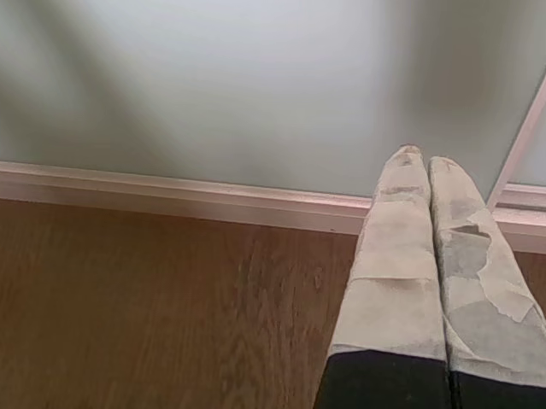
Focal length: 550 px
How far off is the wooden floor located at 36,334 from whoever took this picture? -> 0.73 meters or so.
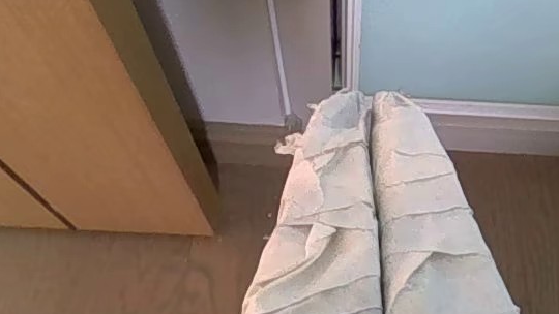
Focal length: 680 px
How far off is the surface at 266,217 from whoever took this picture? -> 0.73 meters or so.
